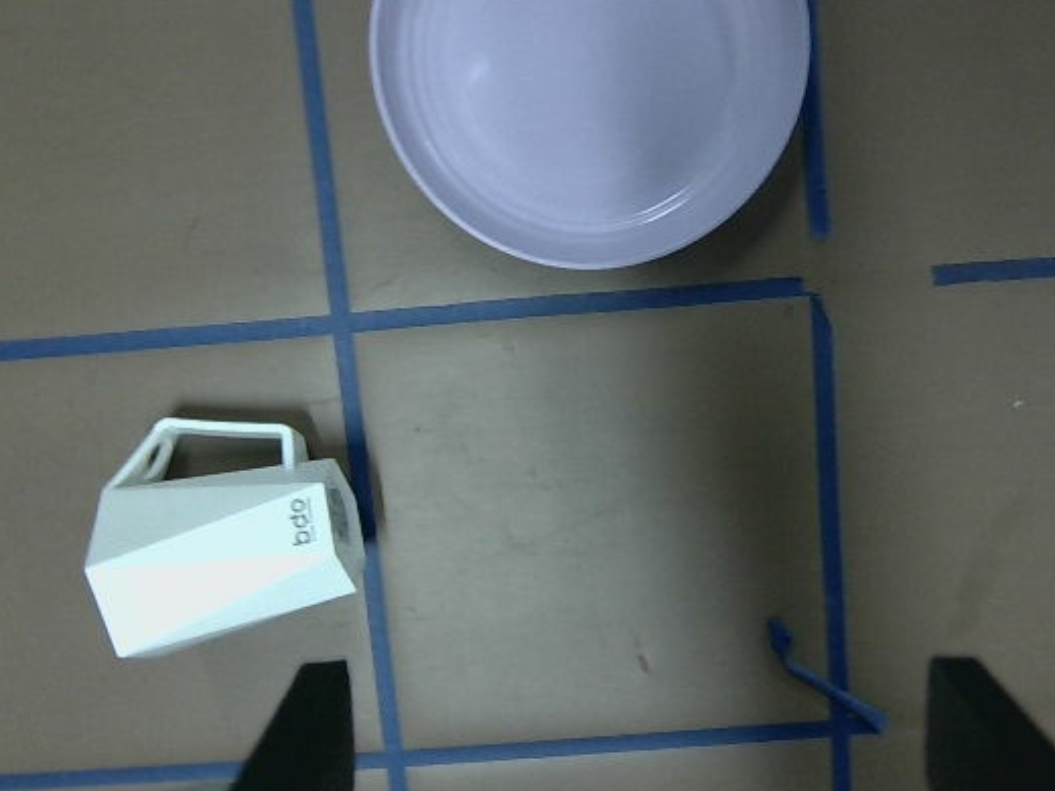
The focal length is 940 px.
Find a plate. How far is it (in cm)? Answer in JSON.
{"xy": [591, 29], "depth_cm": 44.5}
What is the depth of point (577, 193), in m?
0.455
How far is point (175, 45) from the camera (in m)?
0.452
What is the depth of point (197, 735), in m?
0.507
